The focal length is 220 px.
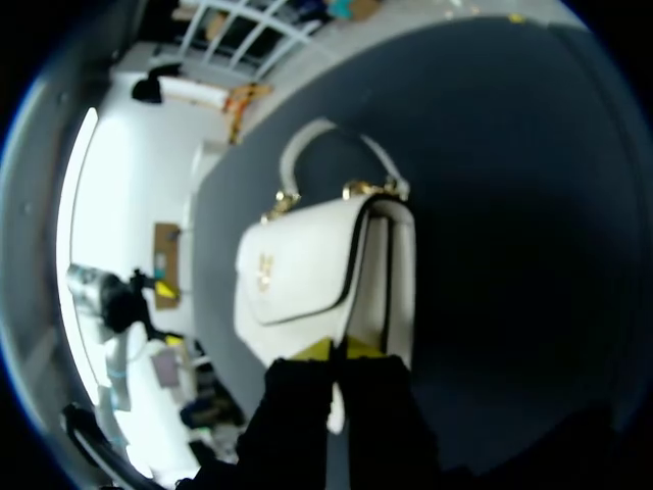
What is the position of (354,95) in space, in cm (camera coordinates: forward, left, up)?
(19.3, -2.0, 17.5)

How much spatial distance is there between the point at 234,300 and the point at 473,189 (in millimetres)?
427

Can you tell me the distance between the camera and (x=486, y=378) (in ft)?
0.334

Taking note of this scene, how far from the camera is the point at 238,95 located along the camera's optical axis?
2.318 meters

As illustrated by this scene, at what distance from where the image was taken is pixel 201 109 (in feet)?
6.711

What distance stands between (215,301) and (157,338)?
0.225 m

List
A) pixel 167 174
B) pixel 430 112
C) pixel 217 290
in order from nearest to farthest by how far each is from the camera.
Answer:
1. pixel 430 112
2. pixel 217 290
3. pixel 167 174

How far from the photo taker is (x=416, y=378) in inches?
5.45

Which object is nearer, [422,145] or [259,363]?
[422,145]

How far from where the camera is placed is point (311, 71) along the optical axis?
1549mm

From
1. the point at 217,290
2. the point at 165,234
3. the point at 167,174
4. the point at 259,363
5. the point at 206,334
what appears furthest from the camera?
the point at 167,174

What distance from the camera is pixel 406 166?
0.154m

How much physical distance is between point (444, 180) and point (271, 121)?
329 mm

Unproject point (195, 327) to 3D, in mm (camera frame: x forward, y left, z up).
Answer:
(809, 647, -337)

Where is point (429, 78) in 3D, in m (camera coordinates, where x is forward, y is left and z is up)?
(0.132, -0.082, 0.155)

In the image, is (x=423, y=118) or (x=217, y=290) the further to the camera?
(x=217, y=290)

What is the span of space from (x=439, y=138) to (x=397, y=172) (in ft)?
0.146

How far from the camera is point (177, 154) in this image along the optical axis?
2.011 m

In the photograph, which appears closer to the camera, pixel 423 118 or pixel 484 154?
pixel 484 154

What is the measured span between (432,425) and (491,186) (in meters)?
0.182

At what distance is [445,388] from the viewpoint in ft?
0.398

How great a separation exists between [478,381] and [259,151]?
1.418ft

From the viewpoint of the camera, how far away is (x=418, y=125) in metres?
0.144
